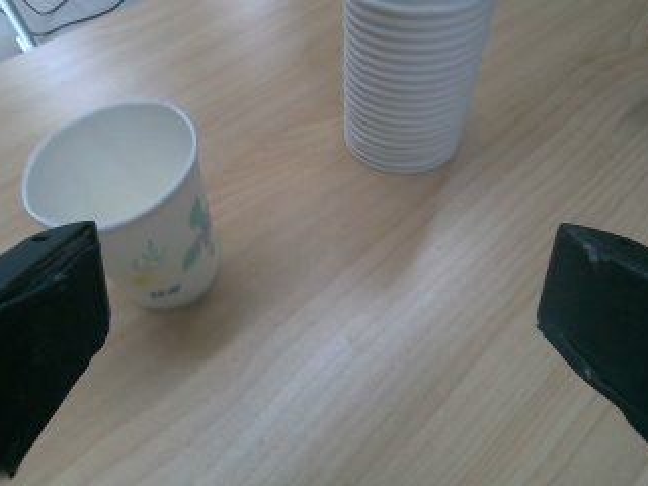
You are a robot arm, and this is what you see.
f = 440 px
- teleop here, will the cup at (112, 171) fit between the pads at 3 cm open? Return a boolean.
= False
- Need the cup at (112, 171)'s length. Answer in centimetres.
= 8.9
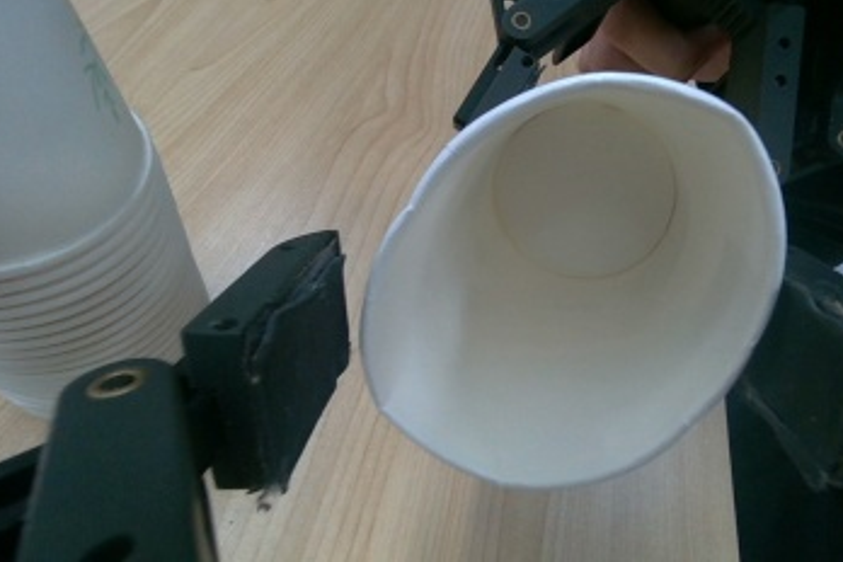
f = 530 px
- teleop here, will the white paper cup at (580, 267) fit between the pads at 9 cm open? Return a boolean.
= True
